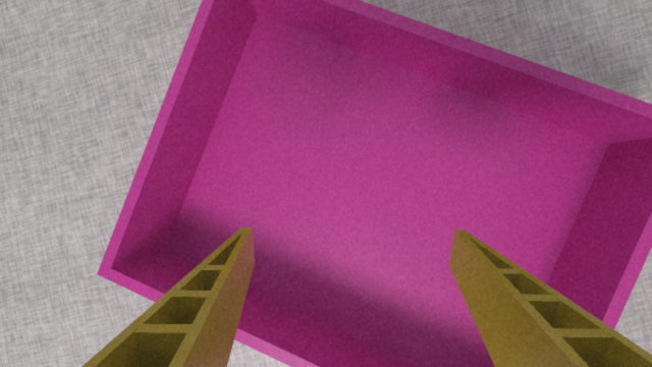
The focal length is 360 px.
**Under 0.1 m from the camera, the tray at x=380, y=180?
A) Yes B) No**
B

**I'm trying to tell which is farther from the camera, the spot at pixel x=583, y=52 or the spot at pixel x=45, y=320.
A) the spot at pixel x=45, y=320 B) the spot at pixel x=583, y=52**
A

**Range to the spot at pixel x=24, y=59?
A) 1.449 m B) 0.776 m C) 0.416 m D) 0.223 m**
D

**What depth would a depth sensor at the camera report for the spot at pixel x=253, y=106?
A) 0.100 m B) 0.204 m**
B

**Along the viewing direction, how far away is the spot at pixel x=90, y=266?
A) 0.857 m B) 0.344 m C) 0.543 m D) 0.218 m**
D

